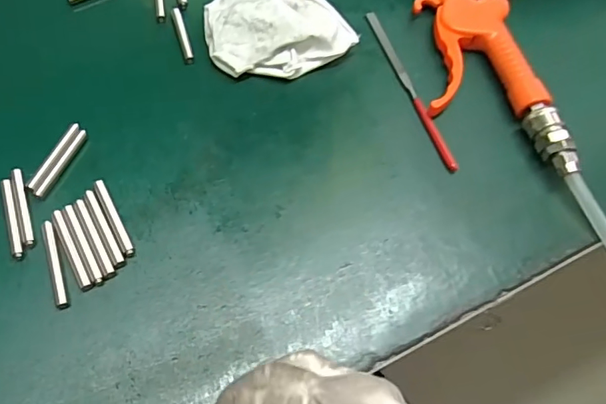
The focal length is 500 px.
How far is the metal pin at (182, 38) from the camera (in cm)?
40.5
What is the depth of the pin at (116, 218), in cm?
32.5
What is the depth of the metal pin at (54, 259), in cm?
31.0
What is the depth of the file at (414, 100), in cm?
37.7
